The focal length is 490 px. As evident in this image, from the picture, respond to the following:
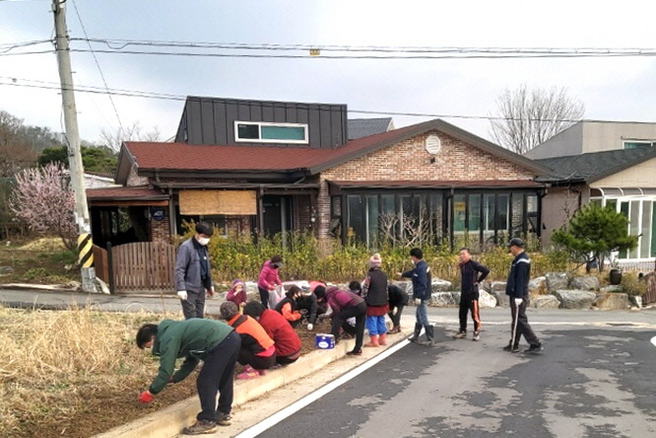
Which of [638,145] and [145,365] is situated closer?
[145,365]

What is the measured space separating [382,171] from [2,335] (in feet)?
44.9

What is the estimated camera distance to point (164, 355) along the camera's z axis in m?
4.27

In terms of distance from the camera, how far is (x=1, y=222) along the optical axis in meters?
25.5

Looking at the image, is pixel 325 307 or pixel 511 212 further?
pixel 511 212

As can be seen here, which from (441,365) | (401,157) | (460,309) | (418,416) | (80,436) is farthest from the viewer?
(401,157)

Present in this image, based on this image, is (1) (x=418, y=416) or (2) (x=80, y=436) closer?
(2) (x=80, y=436)

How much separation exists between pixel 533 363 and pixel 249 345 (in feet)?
14.2

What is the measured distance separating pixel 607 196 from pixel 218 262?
14.6m

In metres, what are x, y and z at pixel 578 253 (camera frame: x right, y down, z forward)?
(7.69, 1.04, 15.07)

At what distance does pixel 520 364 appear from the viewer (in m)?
7.13

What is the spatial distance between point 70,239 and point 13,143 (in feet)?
60.6

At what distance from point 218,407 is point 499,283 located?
10.8 metres

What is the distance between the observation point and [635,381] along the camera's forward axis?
6.26 m

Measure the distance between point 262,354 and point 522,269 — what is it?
14.6 feet

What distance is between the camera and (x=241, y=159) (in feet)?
61.4

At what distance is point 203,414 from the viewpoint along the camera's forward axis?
4.61 metres

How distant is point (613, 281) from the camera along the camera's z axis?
14305 millimetres

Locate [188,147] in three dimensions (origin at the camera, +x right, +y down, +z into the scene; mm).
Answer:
(-5574, -2856, 19641)

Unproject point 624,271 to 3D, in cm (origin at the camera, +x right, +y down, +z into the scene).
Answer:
(957, 170, 1582)

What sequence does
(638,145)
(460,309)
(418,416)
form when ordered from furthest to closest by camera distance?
(638,145) → (460,309) → (418,416)

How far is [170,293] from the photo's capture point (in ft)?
42.6

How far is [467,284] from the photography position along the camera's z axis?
28.1ft
